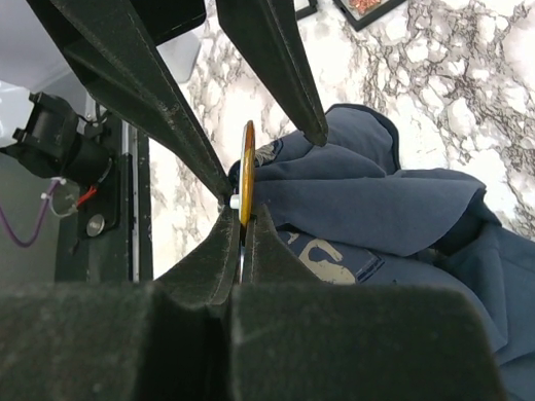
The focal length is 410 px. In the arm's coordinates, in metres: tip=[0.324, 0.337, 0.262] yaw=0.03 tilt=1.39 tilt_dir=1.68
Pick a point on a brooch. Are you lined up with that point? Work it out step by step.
Brooch: at (248, 162)
Spot straight below the gripper: (247, 212)
Error right in the image ~ 0.010 m
Error up in the image ~ 0.008 m
Image right, in the arm's axes = (cos(yaw), sin(yaw)) = (cos(0.03), sin(0.03)) = (1.000, 0.030)
Image up, in the arm's axes = (-sin(yaw), cos(yaw)) = (-0.030, 1.000)
Move = error right * image right + error up * image up = 0.010 * (1.000, 0.030) + 0.008 * (-0.030, 1.000) = (0.010, 0.008) m
New position = tip + move = (0.324, 0.337) + (0.010, 0.008) = (0.334, 0.345) m
Length of the move = sqrt(0.010**2 + 0.008**2) = 0.013 m
Lined up (within 0.02 m)? 0.013 < 0.02, so yes
